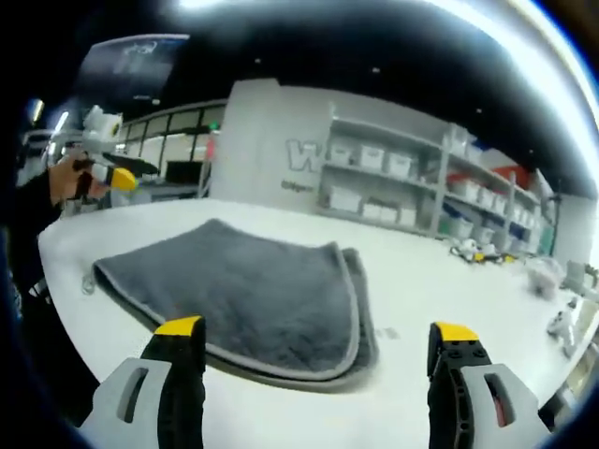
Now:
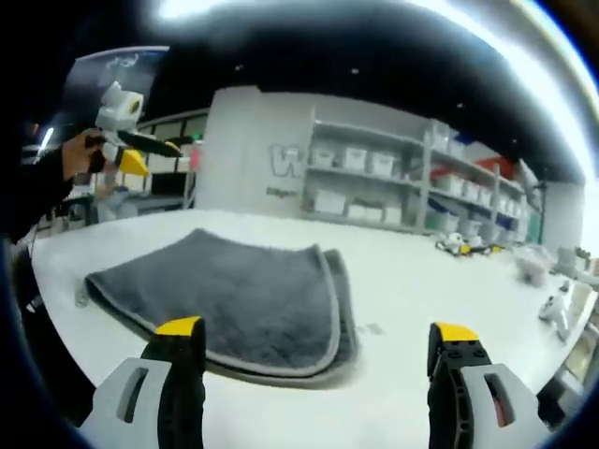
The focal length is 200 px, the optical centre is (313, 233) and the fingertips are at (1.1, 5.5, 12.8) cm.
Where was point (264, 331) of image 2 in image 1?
[280, 331]
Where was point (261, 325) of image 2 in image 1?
[278, 326]
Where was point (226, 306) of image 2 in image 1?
[241, 303]
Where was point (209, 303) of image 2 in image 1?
[221, 298]
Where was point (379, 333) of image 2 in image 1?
[395, 337]
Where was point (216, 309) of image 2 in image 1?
[229, 305]
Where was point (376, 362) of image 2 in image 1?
[392, 367]
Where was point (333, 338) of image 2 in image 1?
[353, 342]
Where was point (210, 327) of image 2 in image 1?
[221, 325]
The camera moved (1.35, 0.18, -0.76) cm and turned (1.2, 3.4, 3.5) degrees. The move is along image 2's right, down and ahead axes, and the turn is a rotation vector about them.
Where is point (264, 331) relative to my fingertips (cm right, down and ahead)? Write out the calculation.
In image 1: (280, 331)
Lens distortion: too large to triangulate
Depth by eye ~ 16.8 cm
Right of the camera ~ -4.6 cm
Down from the camera ~ 9.3 cm
Offset = (right, down, depth) - fingertips = (-4.6, 9.3, 16.8) - (1.1, 5.5, 12.8) = (-5.7, 3.8, 4.0) cm
Would closing now pinch that exact spot? no
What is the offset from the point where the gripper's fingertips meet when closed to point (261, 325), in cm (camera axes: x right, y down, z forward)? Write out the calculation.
In image 1: (278, 326)
Lens distortion: too large to triangulate
Depth by eye ~ 17.7 cm
Right of the camera ~ -5.1 cm
Down from the camera ~ 9.1 cm
Offset = (right, down, depth) - fingertips = (-5.1, 9.1, 17.7) - (1.1, 5.5, 12.8) = (-6.2, 3.6, 4.9) cm
Would closing now pinch that exact spot? no
